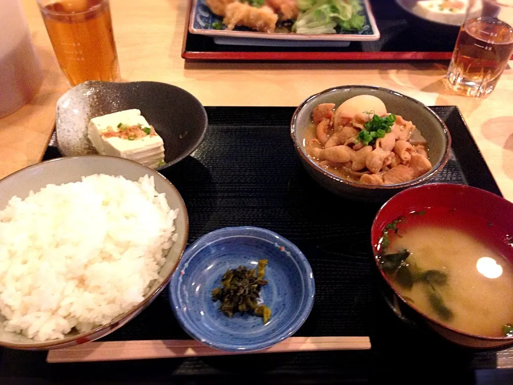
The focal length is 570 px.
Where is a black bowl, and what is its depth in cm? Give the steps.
Pixel: (129, 95)
Opposite edges: (56, 112), (207, 119)
Size in pixels = sqrt((207 - 56)^2 + (119 - 112)^2) = 151 px
Physical size: about 12.9 cm
Depth = focal length * physical size / size in pixels = 570 * 12.9 / 151 = 48.7 cm
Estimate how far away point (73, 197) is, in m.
0.384
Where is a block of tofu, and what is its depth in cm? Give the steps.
Pixel: (126, 137)
Opposite edges: (89, 123), (163, 152)
Size in pixels = sqrt((163 - 89)^2 + (152 - 123)^2) = 79 px
Physical size: about 6.5 cm
Depth = focal length * physical size / size in pixels = 570 * 6.5 / 79 = 46.9 cm
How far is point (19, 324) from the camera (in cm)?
33.1
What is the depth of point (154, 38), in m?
0.636
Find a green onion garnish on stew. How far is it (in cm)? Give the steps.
Pixel: (375, 129)
Opposite edges: (355, 143), (394, 115)
Size in pixels = sqrt((394 - 355)^2 + (143 - 115)^2) = 48 px
Physical size: about 3.8 cm
Depth = focal length * physical size / size in pixels = 570 * 3.8 / 48 = 45.1 cm
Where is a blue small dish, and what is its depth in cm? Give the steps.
Pixel: (273, 294)
Opposite edges: (170, 293), (314, 284)
Size in pixels = sqrt((314 - 170)^2 + (293 - 284)^2) = 144 px
Physical size: about 9.9 cm
Depth = focal length * physical size / size in pixels = 570 * 9.9 / 144 = 39.2 cm
